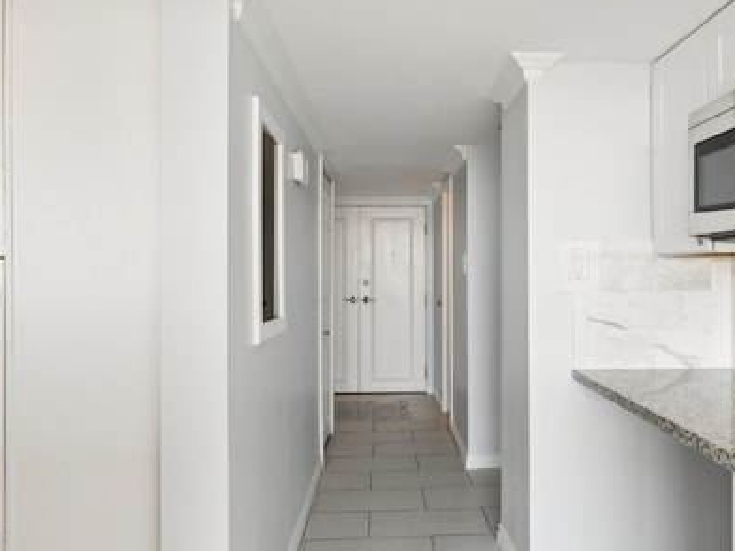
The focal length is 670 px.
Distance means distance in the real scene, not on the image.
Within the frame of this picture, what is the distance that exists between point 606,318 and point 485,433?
2.09 metres

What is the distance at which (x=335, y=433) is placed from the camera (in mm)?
5419

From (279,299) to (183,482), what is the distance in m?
1.05

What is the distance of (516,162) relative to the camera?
9.19ft

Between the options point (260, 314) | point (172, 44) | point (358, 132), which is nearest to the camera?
point (172, 44)

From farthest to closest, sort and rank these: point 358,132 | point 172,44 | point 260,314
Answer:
1. point 358,132
2. point 260,314
3. point 172,44

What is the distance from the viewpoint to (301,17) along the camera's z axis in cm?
213

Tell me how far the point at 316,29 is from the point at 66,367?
1.29 m

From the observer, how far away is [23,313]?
6.24 feet

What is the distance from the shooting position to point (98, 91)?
1.89 metres

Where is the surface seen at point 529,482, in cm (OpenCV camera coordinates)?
(63, 81, 258)

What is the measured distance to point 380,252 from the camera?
7188 mm

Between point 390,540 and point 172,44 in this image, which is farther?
point 390,540

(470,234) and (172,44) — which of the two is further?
(470,234)

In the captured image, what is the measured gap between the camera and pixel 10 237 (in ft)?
6.23

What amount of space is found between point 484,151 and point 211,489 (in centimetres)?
309

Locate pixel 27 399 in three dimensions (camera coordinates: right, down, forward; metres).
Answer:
(-0.92, 0.34, 1.91)

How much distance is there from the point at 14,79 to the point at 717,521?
2864 mm

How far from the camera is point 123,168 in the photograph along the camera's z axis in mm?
1891

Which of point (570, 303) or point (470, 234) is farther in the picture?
point (470, 234)

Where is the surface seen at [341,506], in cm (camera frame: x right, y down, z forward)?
(-14, 127, 371)

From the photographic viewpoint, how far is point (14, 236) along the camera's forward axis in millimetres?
1899

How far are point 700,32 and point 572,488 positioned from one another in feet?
5.60
